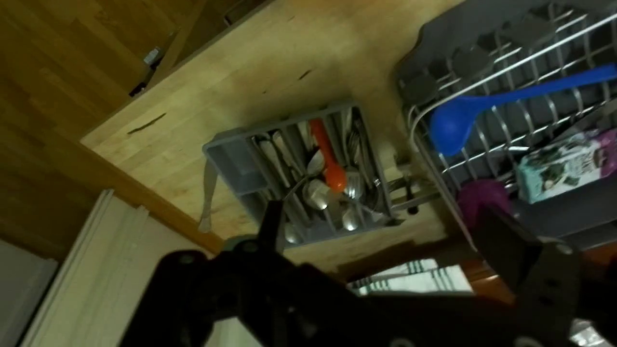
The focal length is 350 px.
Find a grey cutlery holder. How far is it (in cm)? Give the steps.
Position in the image: (251, 176)
Edge pixels: (235, 196), (378, 160)
Apparent span = sqrt((378 - 235)^2 + (196 - 160)^2) = 147 px
Physical span: about 25.3 cm
Depth = focal length * physical span / apparent span = 350 * 25.3 / 147 = 60.2 cm
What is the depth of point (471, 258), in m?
0.767
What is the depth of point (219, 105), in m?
0.544
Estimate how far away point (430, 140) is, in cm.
52.9
